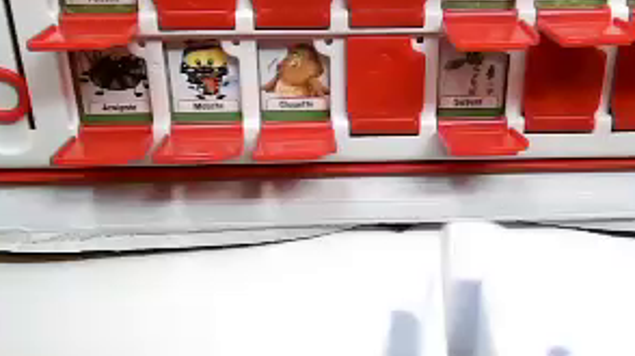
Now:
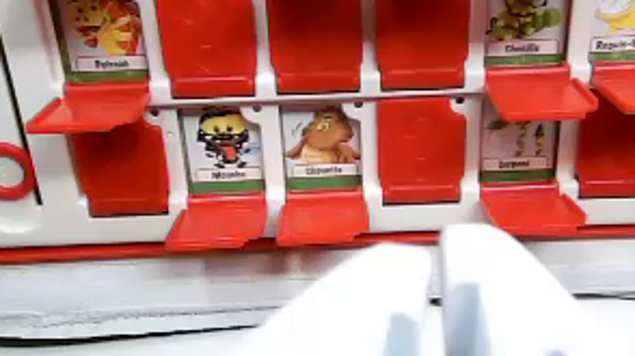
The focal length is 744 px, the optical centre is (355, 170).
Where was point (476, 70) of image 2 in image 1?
[434, 11]
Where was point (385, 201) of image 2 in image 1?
[351, 132]
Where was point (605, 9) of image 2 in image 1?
out of view
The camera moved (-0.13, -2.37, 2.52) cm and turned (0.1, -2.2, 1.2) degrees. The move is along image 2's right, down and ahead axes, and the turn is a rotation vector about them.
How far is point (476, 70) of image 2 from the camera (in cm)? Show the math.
In image 1: (434, 11)
Lens distortion: small
Without the rotation = (434, 11) rotated by (-0.1, 2.2, -1.2) degrees = (460, 10)
Parallax in y = 10 - 70 = -60 px
Pixels from centre = 10 - 170 = -160 px
Depth = (focal length * move down - pixels from centre * move ahead) / parallax = (744 * (-2.37) - (-160) * 2.52) / (-60) = (-1763.28 - (-403.2)) / (-60) = -1360.08 / (-60) = 22.7 cm
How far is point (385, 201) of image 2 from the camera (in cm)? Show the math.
In image 1: (351, 132)
Lens distortion: small
Without the rotation = (351, 132) rotated by (-0.1, 2.2, -1.2) degrees = (379, 133)
Parallax in y = 133 - 201 = -68 px
Pixels from centre = 133 - 170 = -37 px
Depth = (focal length * move down - pixels from centre * move ahead) / parallax = (744 * (-2.37) - (-37) * 2.52) / (-68) = (-1763.28 - (-93.24)) / (-68) = -1670.04 / (-68) = 24.6 cm
